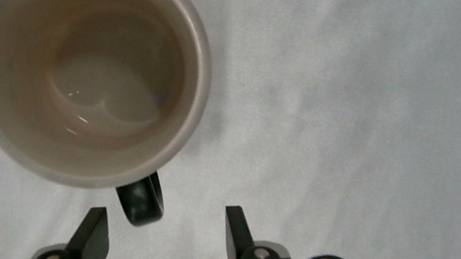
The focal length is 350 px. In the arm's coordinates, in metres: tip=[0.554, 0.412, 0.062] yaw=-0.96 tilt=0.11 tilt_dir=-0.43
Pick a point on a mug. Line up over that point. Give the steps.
Mug: at (88, 67)
Where the gripper would land: (162, 180)
Error right in the image ≈ -0.044 m
Error up in the image ≈ 0.075 m
Image right, in the arm's axes = (cos(yaw), sin(yaw)) = (cos(-0.96), sin(-0.96)) = (0.574, -0.819)
Image up, in the arm's axes = (-sin(yaw), cos(yaw)) = (0.819, 0.574)
Move = error right × image right + error up × image up = -0.044 × (0.574, -0.819) + 0.075 × (0.819, 0.574) = (0.036, 0.079) m
Goal = tip + move = (0.554, 0.412) + (0.036, 0.079) = (0.590, 0.491) m
Distance to move = √(0.036² + 0.079²) = 0.087 m
Already lined up (within 0.02 m)? 0.087 ≥ 0.02, so no
